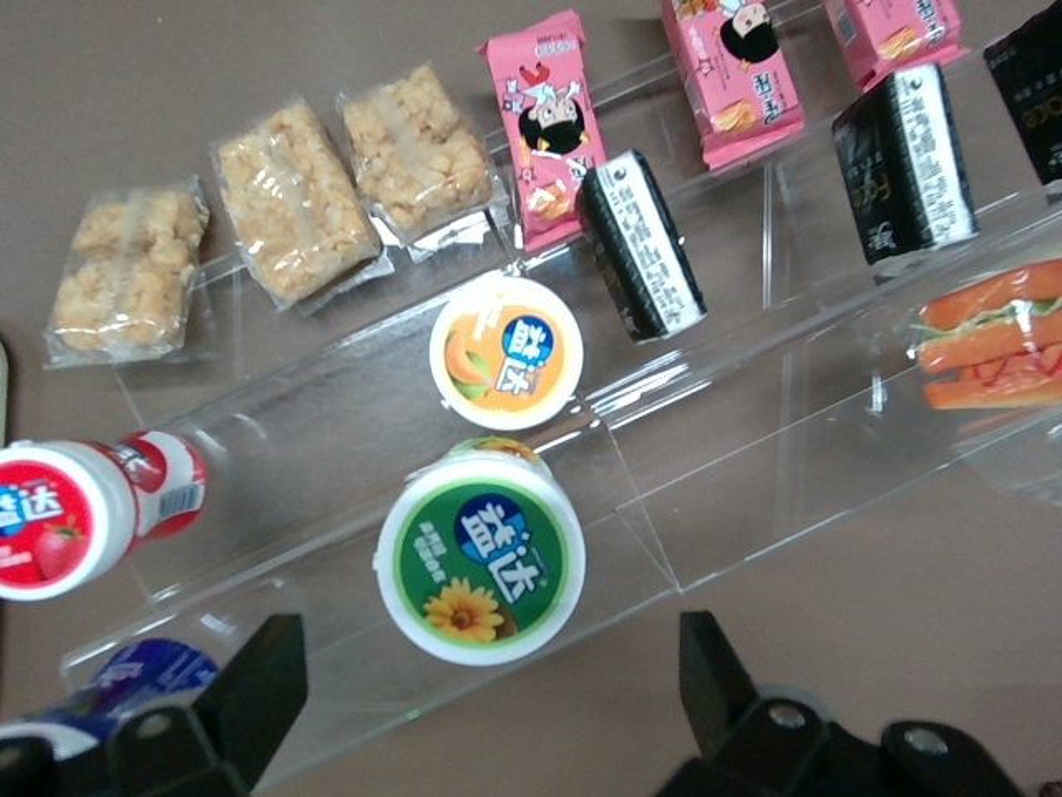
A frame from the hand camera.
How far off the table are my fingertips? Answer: 243 mm
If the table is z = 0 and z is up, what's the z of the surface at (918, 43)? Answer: 68 mm
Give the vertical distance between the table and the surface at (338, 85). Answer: 0 mm
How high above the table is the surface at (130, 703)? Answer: 195 mm
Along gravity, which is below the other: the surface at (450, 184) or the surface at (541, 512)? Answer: the surface at (450, 184)
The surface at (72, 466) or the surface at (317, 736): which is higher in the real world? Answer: the surface at (72, 466)
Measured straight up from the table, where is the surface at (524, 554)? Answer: 232 mm
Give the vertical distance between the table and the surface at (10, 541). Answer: 172 mm
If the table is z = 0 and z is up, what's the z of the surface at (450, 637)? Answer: 232 mm
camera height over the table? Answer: 397 mm
